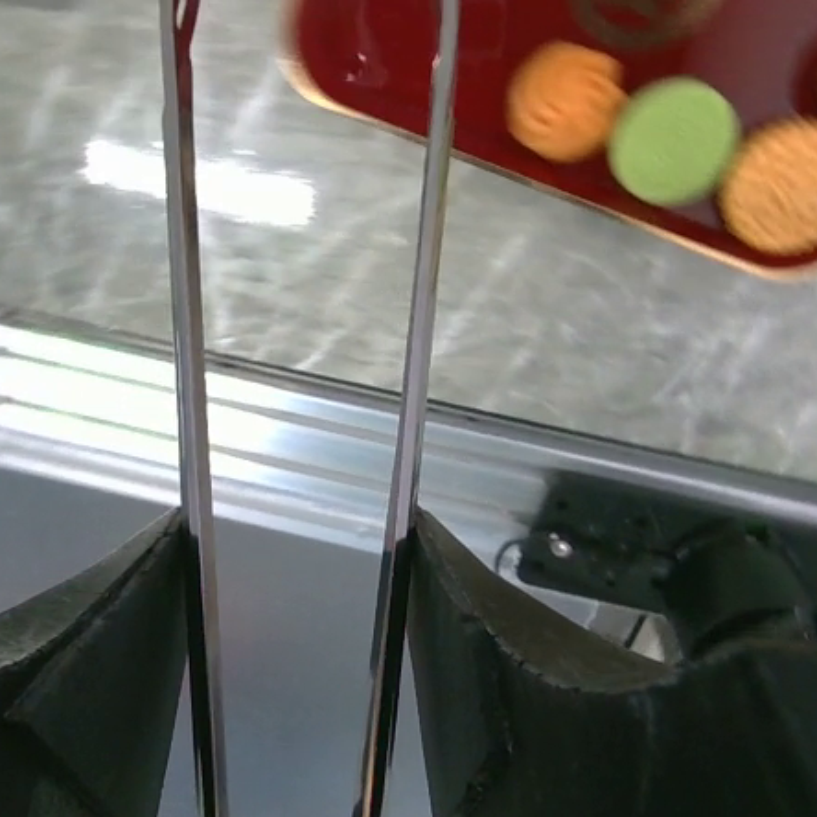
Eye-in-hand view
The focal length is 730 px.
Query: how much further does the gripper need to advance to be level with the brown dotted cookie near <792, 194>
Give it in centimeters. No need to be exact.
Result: 17 cm.
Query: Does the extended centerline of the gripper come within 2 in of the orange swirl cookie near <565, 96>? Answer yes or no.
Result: No.
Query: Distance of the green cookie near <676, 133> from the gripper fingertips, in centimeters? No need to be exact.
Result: 23 cm.
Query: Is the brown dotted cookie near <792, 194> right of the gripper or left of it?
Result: Right.
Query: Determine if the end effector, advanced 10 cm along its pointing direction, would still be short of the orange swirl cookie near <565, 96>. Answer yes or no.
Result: Yes.
